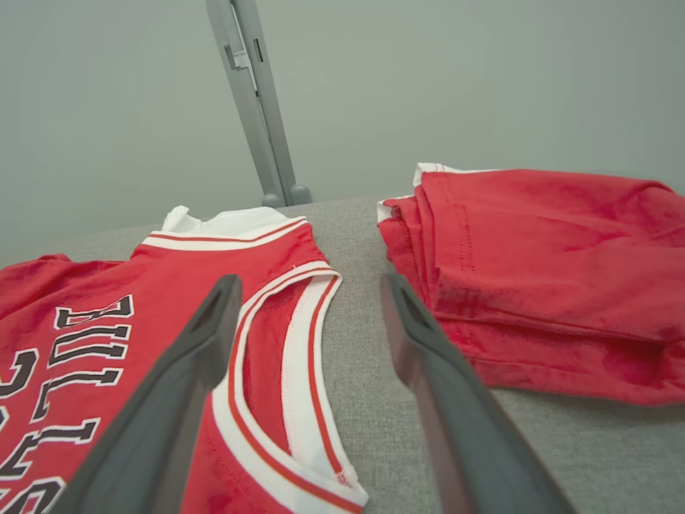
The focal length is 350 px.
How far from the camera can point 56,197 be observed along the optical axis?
25.63 inches

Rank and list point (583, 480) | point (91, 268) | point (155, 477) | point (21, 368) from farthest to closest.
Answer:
1. point (91, 268)
2. point (21, 368)
3. point (583, 480)
4. point (155, 477)

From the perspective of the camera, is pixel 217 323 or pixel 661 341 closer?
pixel 217 323

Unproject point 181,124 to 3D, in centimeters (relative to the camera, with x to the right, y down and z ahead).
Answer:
(-28.3, -23.4, 58.5)

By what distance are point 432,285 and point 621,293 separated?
75 mm

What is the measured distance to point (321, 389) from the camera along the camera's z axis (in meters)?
0.183

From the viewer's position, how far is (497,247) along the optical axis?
7.29 inches

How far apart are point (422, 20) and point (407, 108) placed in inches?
4.94

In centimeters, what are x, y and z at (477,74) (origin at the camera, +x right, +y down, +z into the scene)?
(20.9, -28.6, 57.3)

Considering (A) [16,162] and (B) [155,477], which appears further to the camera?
(A) [16,162]

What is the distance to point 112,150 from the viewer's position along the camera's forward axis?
0.602 m

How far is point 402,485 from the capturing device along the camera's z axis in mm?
148

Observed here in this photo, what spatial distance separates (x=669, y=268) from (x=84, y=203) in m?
0.846

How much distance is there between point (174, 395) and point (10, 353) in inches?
9.92

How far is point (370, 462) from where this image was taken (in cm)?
15.6

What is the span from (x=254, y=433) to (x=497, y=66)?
2.043ft

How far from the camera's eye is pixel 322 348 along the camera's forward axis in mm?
205

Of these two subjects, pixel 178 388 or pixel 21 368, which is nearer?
pixel 178 388

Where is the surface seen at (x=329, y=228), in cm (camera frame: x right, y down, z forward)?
(-1.3, -2.5, 31.6)

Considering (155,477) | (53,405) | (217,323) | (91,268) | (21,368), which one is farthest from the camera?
(91,268)

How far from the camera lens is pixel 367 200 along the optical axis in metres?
0.369

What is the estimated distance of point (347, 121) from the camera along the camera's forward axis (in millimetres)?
610

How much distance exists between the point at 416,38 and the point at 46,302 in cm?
57.9
